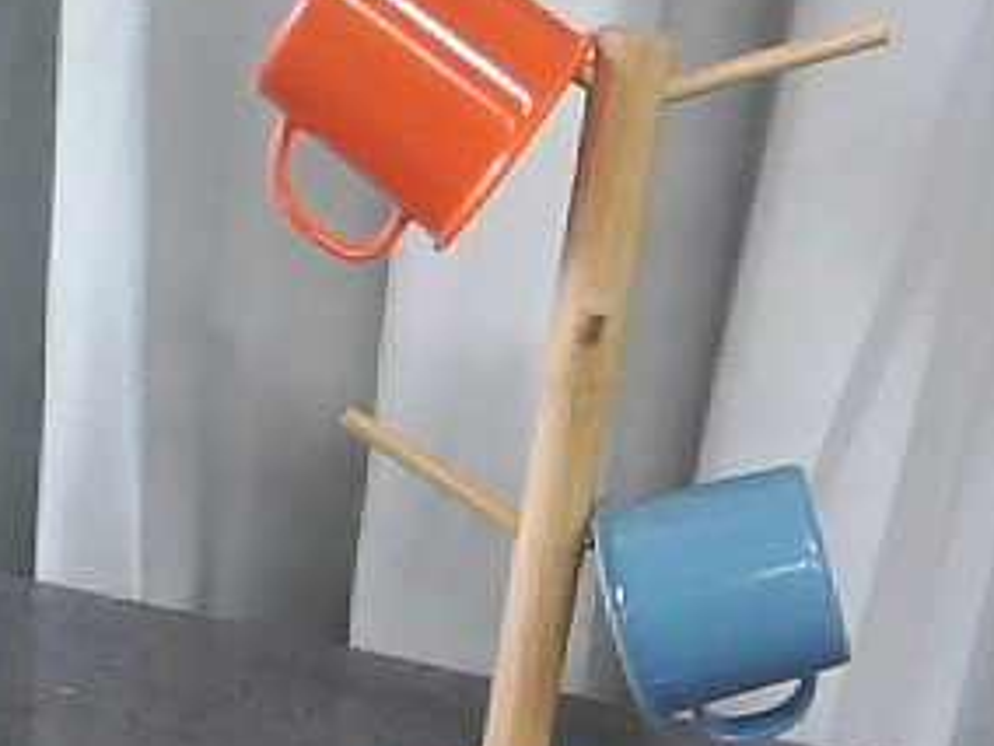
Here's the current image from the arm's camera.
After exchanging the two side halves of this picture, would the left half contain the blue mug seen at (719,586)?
yes
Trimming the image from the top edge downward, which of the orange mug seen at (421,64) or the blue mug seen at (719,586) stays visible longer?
the blue mug
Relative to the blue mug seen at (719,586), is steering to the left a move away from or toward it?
away from
